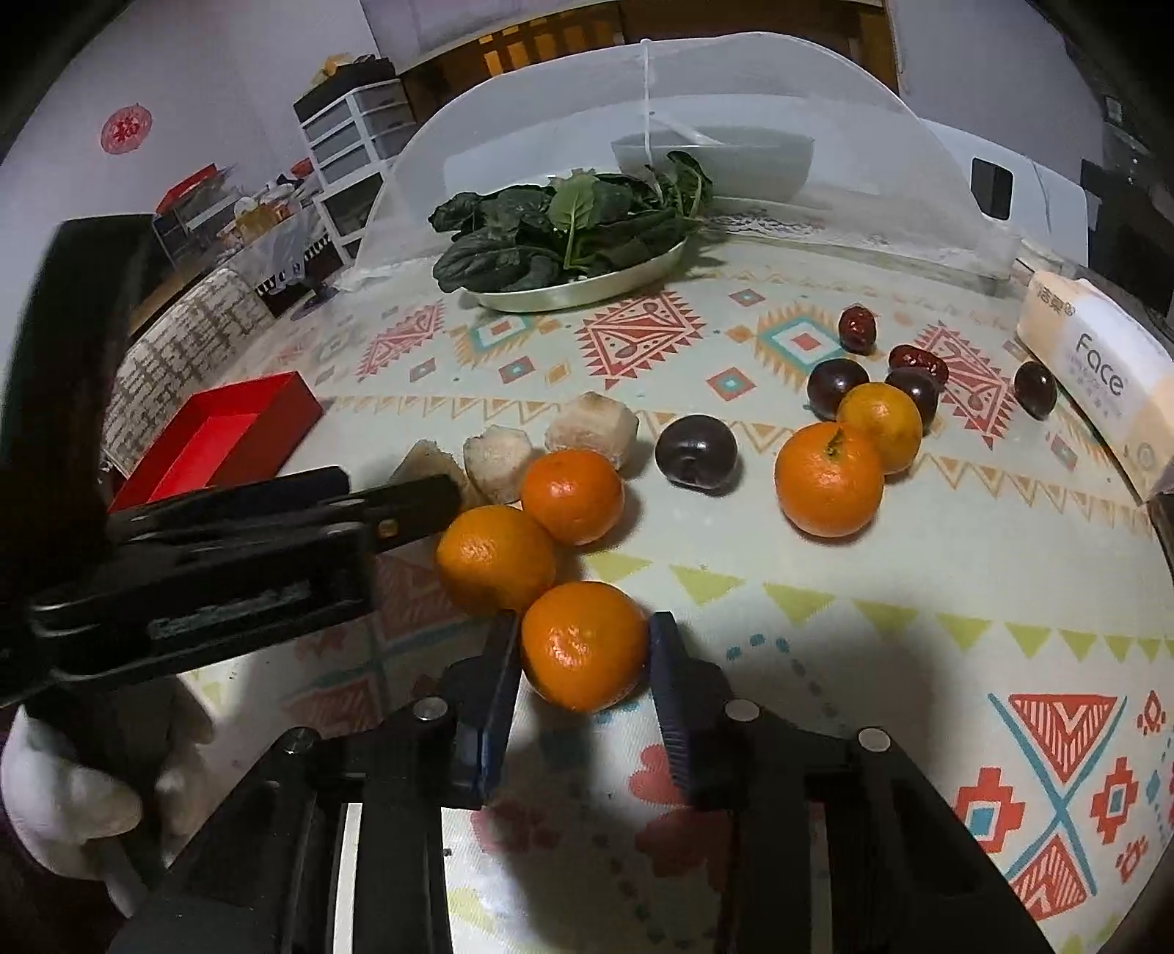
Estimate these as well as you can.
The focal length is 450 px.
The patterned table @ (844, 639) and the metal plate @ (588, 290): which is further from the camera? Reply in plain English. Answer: Between the patterned table @ (844, 639) and the metal plate @ (588, 290), the object deeper in the scene is the metal plate.
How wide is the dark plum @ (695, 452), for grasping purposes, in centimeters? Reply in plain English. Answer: The dark plum @ (695, 452) measures 3 centimeters across.
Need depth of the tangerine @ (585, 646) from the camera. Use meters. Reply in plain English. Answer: From the viewpoint of this photo, the tangerine @ (585, 646) is 0.10 meters away.
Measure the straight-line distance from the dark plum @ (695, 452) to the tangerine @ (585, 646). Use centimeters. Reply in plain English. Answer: The real-world distance between the dark plum @ (695, 452) and the tangerine @ (585, 646) is approximately 8 centimeters.
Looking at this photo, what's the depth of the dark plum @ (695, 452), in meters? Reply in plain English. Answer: Looking through the camera, the dark plum @ (695, 452) is about 0.14 meters away.
